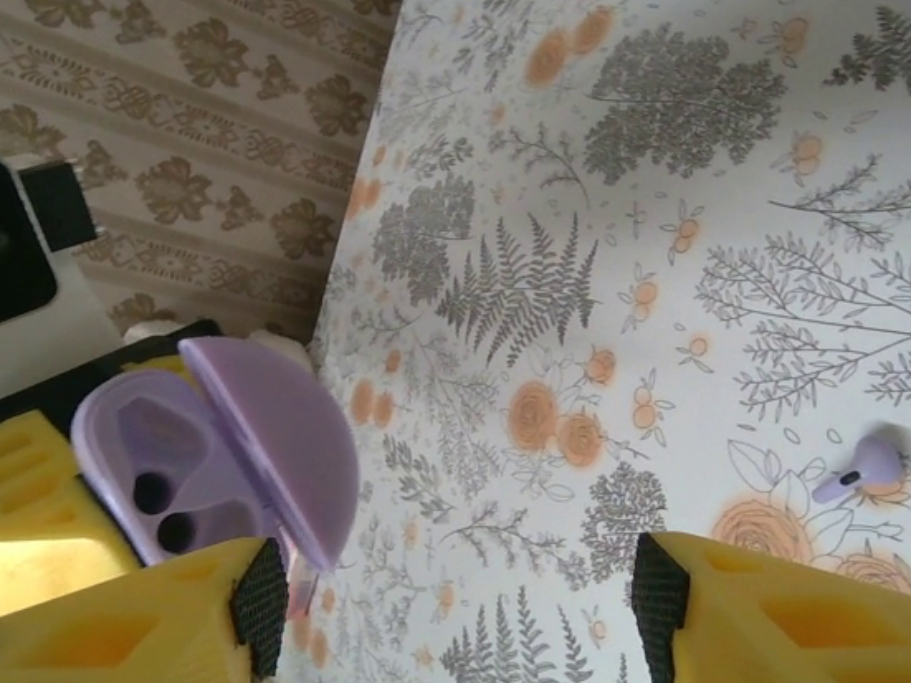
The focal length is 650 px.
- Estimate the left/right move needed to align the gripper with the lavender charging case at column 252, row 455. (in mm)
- 35 millimetres to the left.
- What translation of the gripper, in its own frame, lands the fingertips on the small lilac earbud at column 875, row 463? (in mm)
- 140 millimetres to the right, 62 millimetres down and 101 millimetres forward.
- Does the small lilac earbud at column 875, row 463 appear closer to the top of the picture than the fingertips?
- Yes.
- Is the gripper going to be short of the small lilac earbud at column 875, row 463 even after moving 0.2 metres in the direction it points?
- No.
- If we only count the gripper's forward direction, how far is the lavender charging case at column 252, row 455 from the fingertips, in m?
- 0.020 metres.
